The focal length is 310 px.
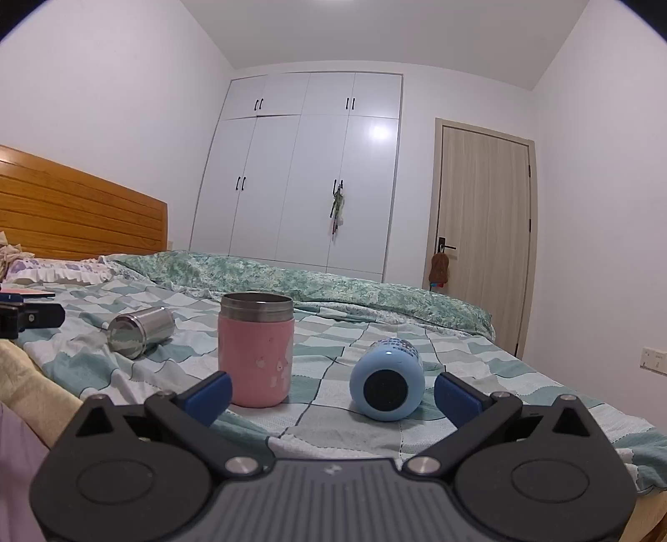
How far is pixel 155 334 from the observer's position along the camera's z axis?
0.40 metres

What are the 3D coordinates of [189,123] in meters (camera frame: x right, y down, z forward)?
(-1.257, -1.522, 2.136)

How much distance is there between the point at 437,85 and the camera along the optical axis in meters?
2.20

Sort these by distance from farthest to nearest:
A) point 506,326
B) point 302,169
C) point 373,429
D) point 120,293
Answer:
point 302,169 → point 506,326 → point 120,293 → point 373,429

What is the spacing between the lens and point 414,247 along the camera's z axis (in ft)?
7.46

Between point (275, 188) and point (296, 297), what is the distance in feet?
5.26

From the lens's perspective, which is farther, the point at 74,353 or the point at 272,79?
the point at 272,79

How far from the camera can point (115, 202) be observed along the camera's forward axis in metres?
1.53

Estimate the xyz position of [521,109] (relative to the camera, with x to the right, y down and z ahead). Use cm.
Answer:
(173.6, -177.3, 208.4)

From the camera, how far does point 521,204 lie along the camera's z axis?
6.988ft

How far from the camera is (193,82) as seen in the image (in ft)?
6.53

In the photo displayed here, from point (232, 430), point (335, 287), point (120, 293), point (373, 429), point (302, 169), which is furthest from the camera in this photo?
point (302, 169)

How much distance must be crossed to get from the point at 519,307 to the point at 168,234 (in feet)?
9.52

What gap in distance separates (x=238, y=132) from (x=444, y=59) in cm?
205.1

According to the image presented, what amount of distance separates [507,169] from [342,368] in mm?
2493

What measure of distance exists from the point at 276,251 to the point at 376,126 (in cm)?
135.7

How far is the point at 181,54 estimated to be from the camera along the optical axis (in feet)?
5.56

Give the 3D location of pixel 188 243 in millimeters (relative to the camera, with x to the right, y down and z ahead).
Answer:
(-1327, -511, 2543)

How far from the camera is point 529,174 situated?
2.11 meters

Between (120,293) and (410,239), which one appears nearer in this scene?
(120,293)

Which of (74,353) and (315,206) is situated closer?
(74,353)

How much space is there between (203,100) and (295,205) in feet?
4.55

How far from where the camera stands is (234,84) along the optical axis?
2492 mm
